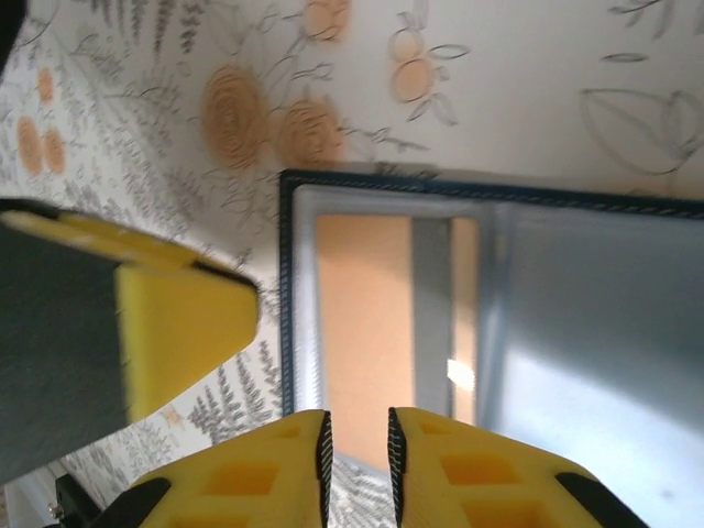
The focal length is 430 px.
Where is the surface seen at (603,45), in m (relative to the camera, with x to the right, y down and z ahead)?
(0.055, -0.048, 0.094)

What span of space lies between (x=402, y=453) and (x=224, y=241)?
0.13 m

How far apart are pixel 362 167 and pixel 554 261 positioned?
0.211 ft

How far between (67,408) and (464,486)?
8.2cm

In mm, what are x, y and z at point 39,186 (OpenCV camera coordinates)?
(-221, -54, 296)

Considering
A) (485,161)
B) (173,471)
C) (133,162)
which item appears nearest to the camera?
(173,471)

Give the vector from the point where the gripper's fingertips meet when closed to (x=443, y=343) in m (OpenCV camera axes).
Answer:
(0.024, -0.013, 0.029)

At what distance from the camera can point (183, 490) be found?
60mm

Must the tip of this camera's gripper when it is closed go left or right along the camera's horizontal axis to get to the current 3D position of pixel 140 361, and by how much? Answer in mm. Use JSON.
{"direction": "left", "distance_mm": 49}

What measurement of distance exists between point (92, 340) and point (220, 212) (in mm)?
101

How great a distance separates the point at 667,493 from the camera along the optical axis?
0.10 metres

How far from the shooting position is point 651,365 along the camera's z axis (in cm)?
9.6

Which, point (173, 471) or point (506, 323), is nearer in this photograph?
point (173, 471)

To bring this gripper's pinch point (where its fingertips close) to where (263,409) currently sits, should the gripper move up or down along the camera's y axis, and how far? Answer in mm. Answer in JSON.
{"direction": "down", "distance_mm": 30}

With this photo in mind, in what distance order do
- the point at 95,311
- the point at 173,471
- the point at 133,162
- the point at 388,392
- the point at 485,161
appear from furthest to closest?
the point at 133,162 → the point at 388,392 → the point at 485,161 → the point at 95,311 → the point at 173,471

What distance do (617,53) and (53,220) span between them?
15.0cm

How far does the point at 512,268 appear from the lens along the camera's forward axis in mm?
110

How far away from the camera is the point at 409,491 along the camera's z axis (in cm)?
6.8

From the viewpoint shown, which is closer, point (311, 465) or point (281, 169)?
point (311, 465)

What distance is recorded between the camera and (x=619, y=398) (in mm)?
100

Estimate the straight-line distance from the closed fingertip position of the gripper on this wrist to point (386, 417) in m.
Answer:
0.06

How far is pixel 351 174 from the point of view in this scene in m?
0.14

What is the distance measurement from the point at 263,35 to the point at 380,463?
160mm

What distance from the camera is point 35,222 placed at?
10.0cm

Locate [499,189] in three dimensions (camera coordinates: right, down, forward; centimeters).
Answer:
(3.8, -1.9, 11.2)

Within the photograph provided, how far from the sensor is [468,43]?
4.37 inches

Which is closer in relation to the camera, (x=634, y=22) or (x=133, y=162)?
(x=634, y=22)
